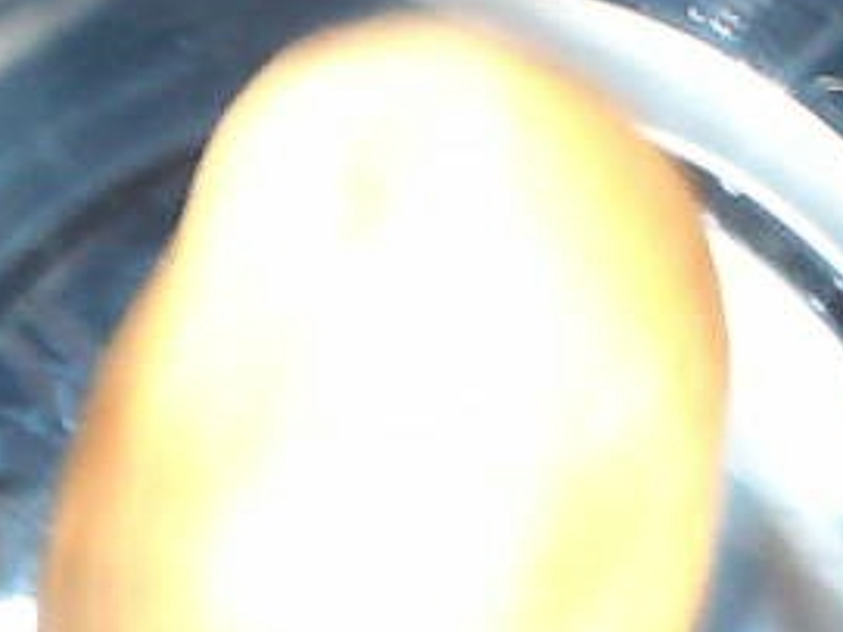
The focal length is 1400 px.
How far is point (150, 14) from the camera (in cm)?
14.9
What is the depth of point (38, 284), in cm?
17.1
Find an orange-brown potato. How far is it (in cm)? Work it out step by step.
Pixel: (387, 490)
Edge pixels: (60, 486), (714, 542)
Apparent size = √((714 − 60)² + (542 − 486)²) = 656 px
Physical size ≈ 5.8 cm
Depth = focal length × physical size / apparent size = 1400 × 5.8 / 656 = 12.4 cm
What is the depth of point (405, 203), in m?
0.122
